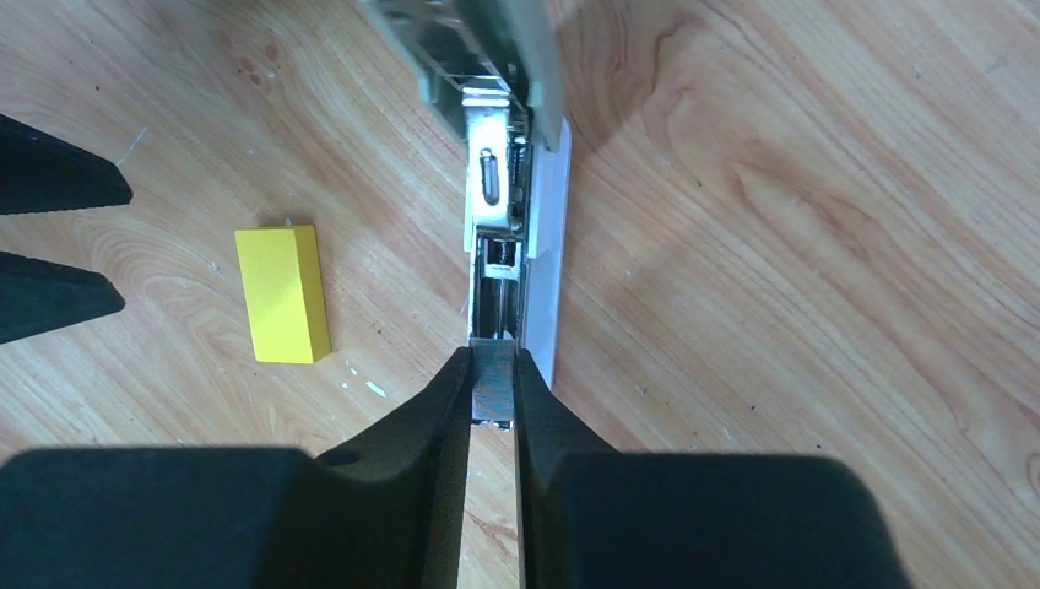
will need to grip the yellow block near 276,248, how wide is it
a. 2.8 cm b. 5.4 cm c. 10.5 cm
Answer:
a.
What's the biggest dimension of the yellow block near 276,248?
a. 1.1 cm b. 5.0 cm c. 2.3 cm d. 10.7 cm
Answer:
b.
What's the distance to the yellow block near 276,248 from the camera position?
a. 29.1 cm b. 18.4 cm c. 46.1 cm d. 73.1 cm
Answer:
b.
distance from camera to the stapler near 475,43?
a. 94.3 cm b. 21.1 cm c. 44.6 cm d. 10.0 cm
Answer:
d.
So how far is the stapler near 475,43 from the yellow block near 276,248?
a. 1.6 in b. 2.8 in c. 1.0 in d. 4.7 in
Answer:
d.
